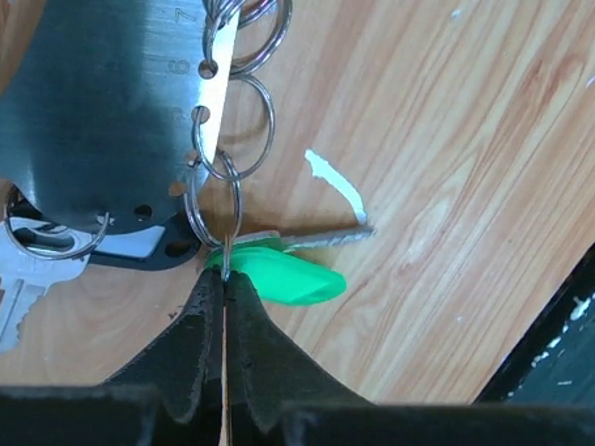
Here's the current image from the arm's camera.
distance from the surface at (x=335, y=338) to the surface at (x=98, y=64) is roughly 125 mm
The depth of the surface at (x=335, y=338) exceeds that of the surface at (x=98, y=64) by 87 mm.
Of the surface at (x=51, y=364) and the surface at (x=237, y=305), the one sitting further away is the surface at (x=51, y=364).
